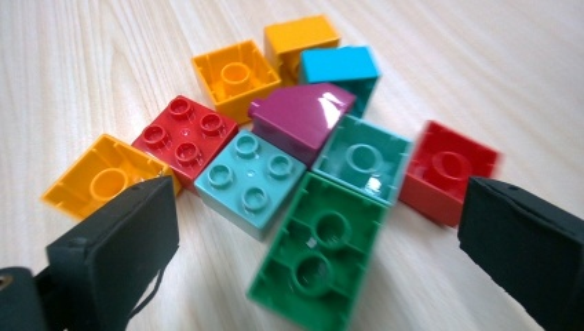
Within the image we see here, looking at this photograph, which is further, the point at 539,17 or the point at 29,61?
the point at 539,17

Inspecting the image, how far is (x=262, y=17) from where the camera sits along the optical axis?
189 mm

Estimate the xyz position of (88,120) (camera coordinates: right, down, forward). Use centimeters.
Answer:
(-9.9, -2.2, 14.6)

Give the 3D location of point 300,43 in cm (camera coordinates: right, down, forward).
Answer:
(0.4, -5.7, 13.9)

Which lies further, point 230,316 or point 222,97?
point 222,97

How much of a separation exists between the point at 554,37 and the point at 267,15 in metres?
0.187

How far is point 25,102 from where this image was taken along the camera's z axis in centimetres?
14.9

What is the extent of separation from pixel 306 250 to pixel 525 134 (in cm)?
13.5

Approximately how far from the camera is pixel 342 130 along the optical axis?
0.127 meters

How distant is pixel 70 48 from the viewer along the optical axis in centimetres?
16.9

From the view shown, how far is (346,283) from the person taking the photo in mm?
99

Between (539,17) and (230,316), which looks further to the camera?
(539,17)

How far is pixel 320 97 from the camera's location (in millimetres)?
122

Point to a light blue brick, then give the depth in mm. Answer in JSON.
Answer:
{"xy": [248, 181], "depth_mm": 115}

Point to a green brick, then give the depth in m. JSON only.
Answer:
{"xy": [324, 251], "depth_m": 0.104}

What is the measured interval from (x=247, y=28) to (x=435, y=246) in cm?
15.8

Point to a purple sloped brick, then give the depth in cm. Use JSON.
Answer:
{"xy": [300, 117], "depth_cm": 11.6}

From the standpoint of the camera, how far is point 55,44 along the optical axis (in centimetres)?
17.0

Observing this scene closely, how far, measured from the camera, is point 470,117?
0.519 ft

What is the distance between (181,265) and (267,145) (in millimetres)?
58
